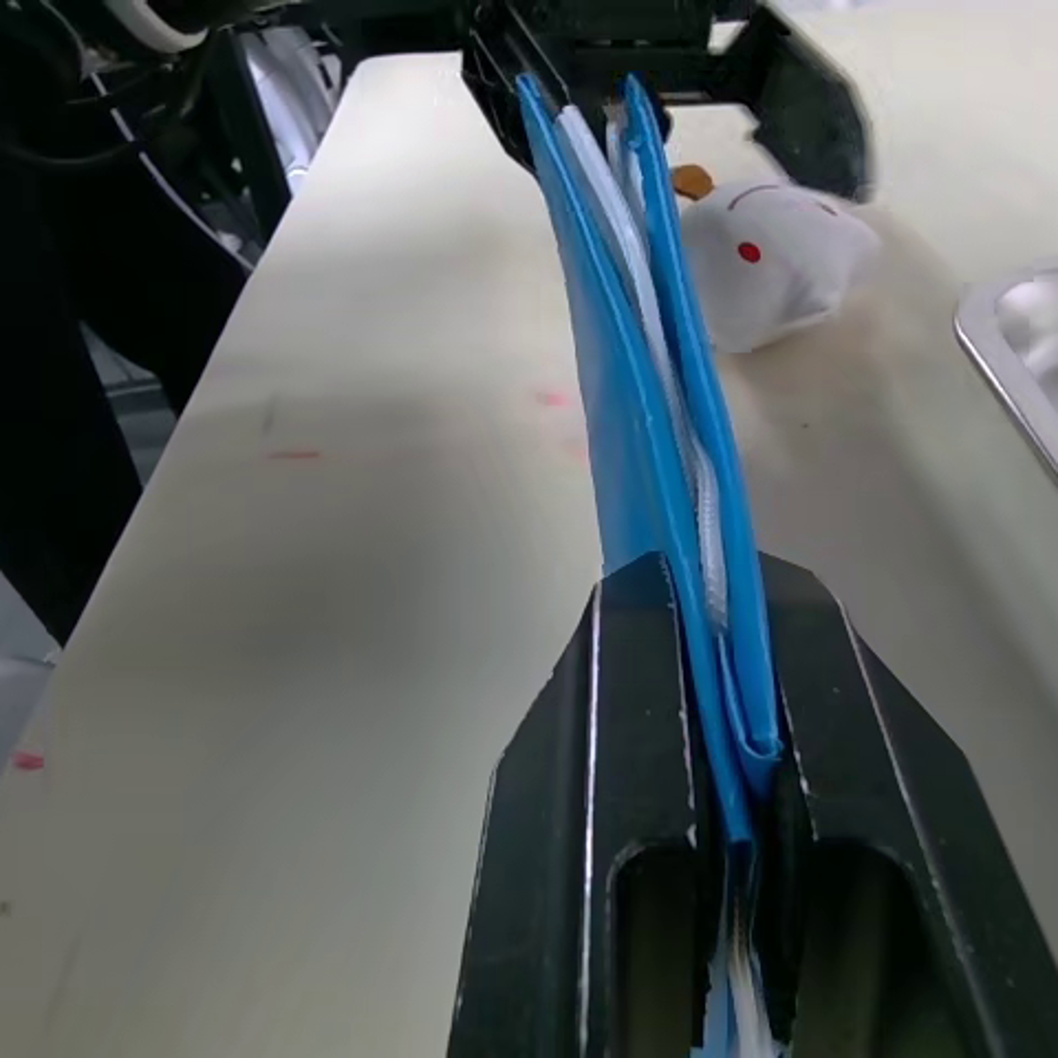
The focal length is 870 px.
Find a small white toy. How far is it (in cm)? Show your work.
Location: (781, 250)
Edge pixels: (753, 182), (810, 325)
Size in the image = √((810 - 753)² + (325 - 182)²) = 154 px
True size ≈ 4.6 cm
Depth = focal length × true size / size in the image = 870 × 4.6 / 154 = 26.0 cm
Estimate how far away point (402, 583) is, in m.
0.224
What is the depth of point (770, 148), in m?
0.242
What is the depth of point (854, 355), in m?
0.281
